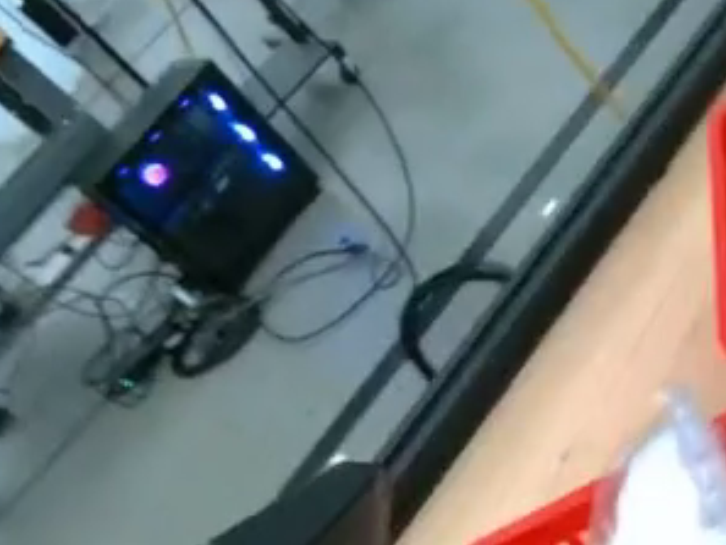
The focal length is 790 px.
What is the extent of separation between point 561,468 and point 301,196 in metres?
2.547

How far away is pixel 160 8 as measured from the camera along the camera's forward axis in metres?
3.868

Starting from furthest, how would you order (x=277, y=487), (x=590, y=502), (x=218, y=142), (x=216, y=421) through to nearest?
1. (x=218, y=142)
2. (x=216, y=421)
3. (x=277, y=487)
4. (x=590, y=502)

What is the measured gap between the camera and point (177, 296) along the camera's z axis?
9.368 ft

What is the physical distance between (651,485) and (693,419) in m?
0.023

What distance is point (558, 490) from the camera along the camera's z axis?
283 mm

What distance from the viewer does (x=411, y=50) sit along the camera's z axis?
2.978 meters

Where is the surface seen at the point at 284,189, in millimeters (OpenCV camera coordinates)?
(-245, -271, 2772)

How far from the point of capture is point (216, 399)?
7.572 ft

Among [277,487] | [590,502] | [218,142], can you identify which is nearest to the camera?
[590,502]

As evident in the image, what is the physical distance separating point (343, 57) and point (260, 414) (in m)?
1.707

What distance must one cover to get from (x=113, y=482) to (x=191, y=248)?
0.758 m

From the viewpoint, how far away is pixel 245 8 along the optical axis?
12.693ft

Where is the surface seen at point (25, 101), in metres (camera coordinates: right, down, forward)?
(-1.022, -0.522, 2.748)

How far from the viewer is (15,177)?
2511 mm

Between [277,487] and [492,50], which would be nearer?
[277,487]

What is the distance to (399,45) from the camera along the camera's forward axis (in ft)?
10.077

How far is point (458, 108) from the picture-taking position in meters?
2.502

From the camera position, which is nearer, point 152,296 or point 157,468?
point 157,468

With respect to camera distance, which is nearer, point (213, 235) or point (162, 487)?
point (162, 487)

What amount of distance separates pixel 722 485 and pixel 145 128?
2.514m

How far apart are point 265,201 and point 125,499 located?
1.033 metres

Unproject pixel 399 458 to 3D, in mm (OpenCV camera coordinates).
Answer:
(16, 77, 326)
